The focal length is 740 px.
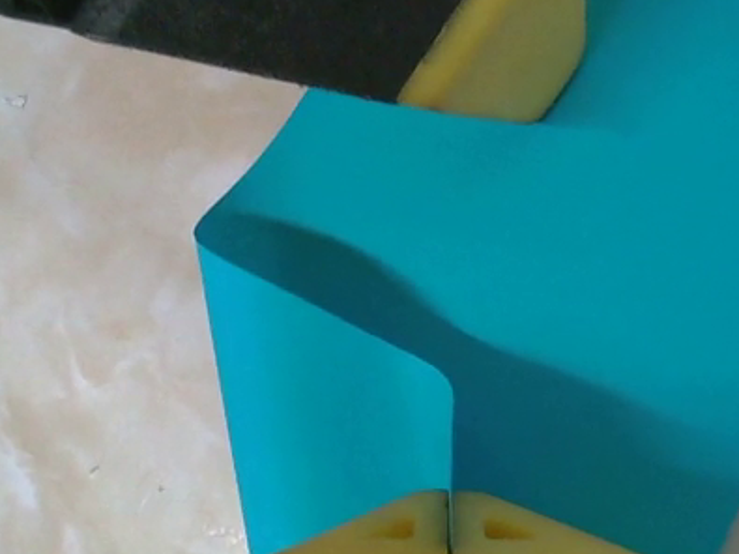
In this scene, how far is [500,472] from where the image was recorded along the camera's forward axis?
106 mm

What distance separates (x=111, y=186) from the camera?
0.161 meters

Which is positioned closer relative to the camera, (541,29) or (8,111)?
(541,29)

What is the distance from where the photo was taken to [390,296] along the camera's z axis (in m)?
0.121

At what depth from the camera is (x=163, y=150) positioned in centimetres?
15.7

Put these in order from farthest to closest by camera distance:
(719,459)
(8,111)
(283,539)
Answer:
(8,111) > (283,539) > (719,459)

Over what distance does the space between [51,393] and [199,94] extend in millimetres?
67

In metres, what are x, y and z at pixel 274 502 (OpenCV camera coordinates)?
(-0.015, 0.036, 0.120)

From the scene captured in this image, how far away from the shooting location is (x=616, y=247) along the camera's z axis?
0.347 feet

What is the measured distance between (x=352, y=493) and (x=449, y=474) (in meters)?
0.016

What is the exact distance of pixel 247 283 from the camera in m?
0.133

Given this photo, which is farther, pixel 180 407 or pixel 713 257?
pixel 180 407

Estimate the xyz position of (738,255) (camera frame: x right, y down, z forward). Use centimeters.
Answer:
(5.1, -0.3, 9.7)

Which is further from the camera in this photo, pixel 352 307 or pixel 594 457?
pixel 352 307

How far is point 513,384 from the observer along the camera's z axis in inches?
4.27

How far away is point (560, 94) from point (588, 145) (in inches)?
0.41

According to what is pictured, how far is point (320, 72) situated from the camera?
0.084 m

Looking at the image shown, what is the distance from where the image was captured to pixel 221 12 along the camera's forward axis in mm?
78

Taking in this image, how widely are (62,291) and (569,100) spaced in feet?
0.362

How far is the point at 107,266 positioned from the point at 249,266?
38mm

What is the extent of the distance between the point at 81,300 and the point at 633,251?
111 mm

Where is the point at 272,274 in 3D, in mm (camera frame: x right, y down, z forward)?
(-17, -1, 132)

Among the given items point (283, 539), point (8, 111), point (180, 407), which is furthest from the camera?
point (8, 111)
